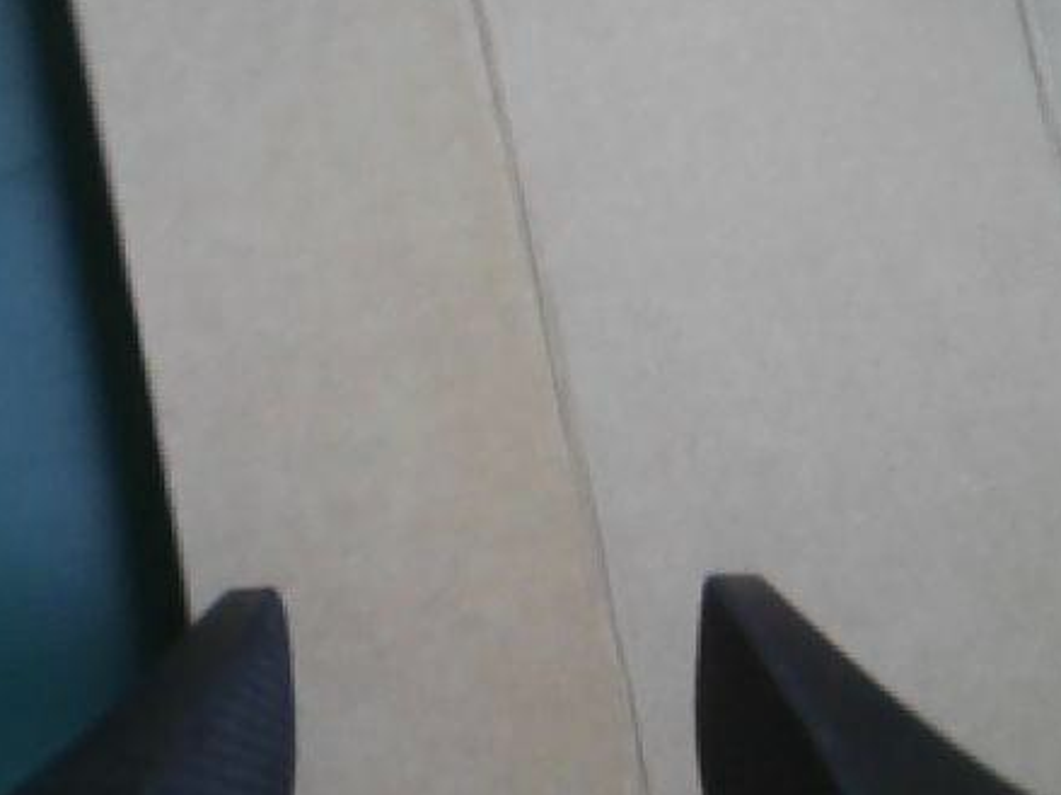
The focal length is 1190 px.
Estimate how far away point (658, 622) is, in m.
0.266
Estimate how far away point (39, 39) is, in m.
0.228
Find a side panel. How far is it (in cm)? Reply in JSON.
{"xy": [399, 387], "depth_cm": 24.8}
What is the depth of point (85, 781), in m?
0.082
